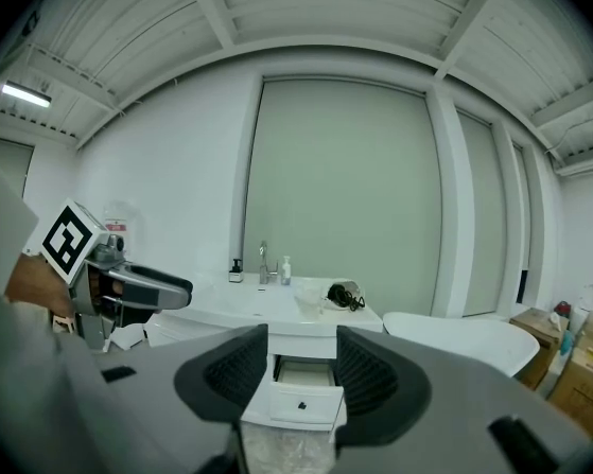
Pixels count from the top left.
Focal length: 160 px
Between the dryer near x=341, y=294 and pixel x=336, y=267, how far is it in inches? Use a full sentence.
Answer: The 3D distance between pixel x=336, y=267 and the dryer near x=341, y=294 comes to 17.9 inches.
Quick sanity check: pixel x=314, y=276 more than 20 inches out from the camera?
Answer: Yes
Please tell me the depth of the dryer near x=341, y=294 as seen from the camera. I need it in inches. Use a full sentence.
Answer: The dryer near x=341, y=294 sits 26.7 inches from the camera.
